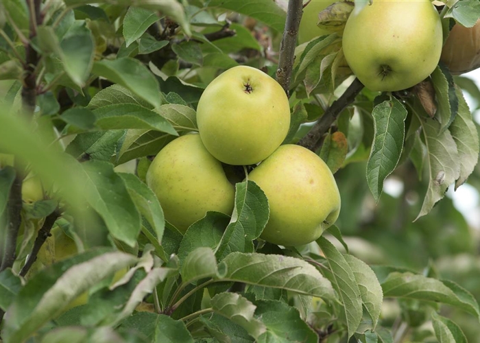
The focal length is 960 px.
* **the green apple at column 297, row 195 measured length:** 7.3 centimetres
